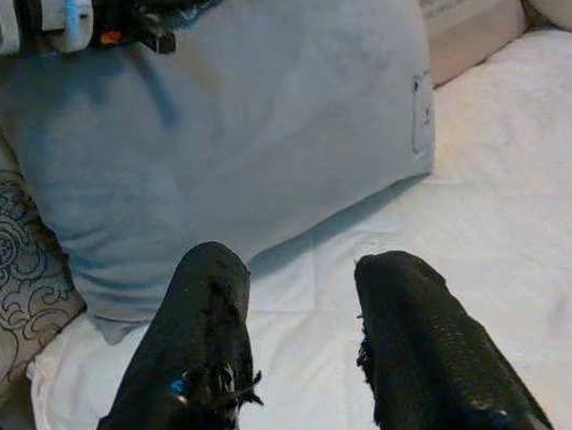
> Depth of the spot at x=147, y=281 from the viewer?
roughly 321 mm
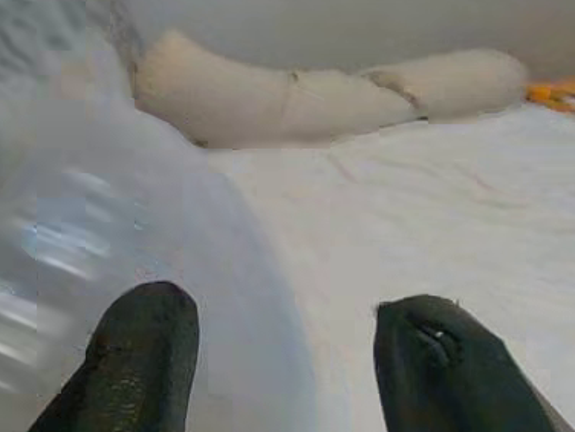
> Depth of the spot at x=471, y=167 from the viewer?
roughly 940 mm
